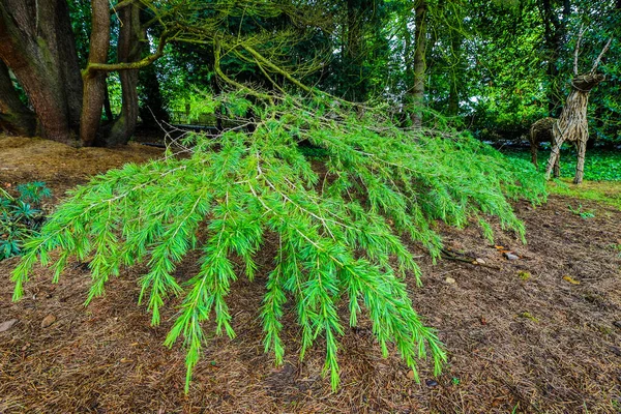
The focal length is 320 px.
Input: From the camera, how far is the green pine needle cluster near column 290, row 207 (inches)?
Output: 68.5in
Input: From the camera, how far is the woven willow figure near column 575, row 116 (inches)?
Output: 182.4in
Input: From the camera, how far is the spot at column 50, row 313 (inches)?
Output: 86.2in
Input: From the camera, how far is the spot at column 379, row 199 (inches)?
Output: 83.9in
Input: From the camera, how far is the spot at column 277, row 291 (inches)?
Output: 65.1in
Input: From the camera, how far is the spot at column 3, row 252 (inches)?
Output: 101.3in
